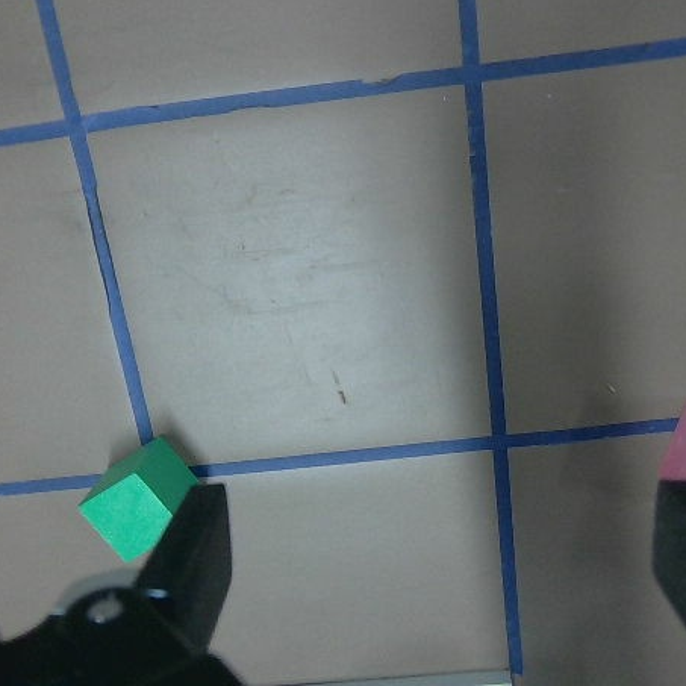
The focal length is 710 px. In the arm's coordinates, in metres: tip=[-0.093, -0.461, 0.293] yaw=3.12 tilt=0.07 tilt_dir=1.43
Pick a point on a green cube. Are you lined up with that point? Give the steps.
Green cube: pixel (130, 505)
Where the gripper would land: (422, 252)
Error right in the image ≈ -0.182 m
Error up in the image ≈ -0.147 m
Image right, in the arm's axes = (cos(yaw), sin(yaw)) = (cos(3.12), sin(3.12)) = (-1.000, 0.022)
Image up, in the arm's axes = (-sin(yaw), cos(yaw)) = (-0.022, -1.000)
Move = error right · image right + error up · image up = -0.182 · (-1.000, 0.022) + (-0.147) · (-0.022, -1.000) = (0.185, 0.143) m
New position = tip + move = (-0.093, -0.461) + (0.185, 0.143) = (0.092, -0.318) m
Distance to move = √(0.185² + 0.143²) = 0.234 m
Lined up (within 0.02 m)? 0.234 ≥ 0.02, so no
